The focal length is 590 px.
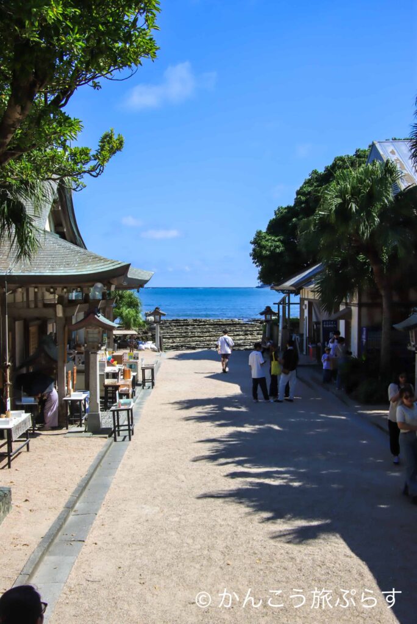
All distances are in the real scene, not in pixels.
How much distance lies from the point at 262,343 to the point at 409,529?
82.1ft

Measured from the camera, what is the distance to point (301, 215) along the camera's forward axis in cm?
3447

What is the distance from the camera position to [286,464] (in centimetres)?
977

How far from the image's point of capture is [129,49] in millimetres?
8469

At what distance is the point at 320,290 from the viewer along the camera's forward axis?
1759 cm

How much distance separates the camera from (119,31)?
25.9 ft

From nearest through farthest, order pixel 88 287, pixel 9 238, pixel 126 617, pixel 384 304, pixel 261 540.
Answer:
1. pixel 126 617
2. pixel 261 540
3. pixel 9 238
4. pixel 88 287
5. pixel 384 304

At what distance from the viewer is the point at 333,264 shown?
17.4 meters

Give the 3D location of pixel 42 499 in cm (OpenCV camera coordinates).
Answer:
(-231, 261, 823)

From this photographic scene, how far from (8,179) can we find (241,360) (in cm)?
2099

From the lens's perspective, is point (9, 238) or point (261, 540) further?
point (9, 238)

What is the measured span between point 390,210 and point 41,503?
38.4ft

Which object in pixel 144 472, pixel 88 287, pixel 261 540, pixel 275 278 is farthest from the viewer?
pixel 275 278

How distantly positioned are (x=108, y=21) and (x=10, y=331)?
8.74 meters

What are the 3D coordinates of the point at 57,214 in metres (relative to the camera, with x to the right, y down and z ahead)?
(-4.74, -3.04, 18.47)

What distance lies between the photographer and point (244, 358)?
3022 cm

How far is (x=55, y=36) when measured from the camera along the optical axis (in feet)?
23.6

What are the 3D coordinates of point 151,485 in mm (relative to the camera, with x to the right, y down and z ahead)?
(-858, 2620, 8891)

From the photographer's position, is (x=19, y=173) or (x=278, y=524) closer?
(x=278, y=524)

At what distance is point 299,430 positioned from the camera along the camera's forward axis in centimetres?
1249

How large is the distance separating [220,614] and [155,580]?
0.87m

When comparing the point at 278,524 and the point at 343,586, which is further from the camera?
the point at 278,524

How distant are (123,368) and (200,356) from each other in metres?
14.3
